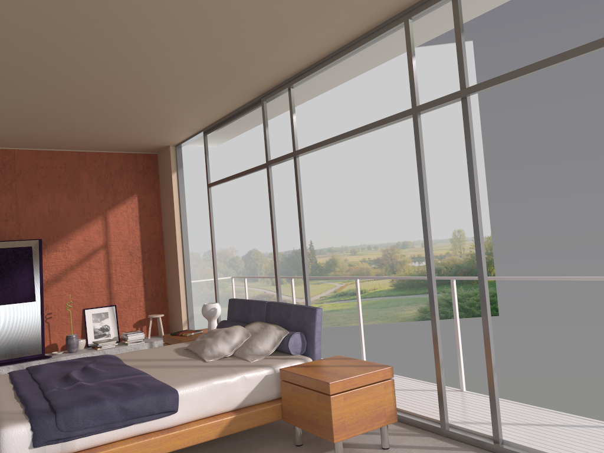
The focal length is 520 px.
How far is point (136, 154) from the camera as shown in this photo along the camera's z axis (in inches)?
324

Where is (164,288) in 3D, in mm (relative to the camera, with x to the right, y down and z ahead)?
(-2186, 978, 8302)

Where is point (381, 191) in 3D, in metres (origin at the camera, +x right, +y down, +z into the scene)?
(3.73, -1.64, 24.38)

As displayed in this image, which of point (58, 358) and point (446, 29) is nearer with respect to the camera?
point (446, 29)

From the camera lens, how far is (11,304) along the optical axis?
6.73 metres

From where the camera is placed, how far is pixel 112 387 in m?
3.53

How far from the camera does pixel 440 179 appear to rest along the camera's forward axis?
79.1ft

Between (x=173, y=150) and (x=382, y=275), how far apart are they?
17602mm

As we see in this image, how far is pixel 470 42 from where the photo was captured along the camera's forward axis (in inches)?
952

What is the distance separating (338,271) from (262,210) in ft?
15.2

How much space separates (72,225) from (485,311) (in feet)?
20.3

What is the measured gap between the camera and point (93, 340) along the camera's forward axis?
758 cm

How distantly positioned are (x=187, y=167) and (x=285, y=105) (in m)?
19.9

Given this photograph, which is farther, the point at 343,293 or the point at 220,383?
the point at 343,293

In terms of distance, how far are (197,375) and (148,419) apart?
1.81 feet

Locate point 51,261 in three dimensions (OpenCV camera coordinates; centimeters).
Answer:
(-357, 49, 743)

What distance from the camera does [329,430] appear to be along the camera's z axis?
3.40 m

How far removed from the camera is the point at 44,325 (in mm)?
7325

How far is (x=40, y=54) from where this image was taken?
4.19 meters

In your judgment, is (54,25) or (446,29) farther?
(446,29)

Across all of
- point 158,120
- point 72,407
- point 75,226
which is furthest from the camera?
point 75,226

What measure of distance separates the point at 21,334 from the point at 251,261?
1822cm

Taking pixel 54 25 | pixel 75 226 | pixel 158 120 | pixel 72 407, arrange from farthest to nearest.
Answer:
1. pixel 75 226
2. pixel 158 120
3. pixel 54 25
4. pixel 72 407
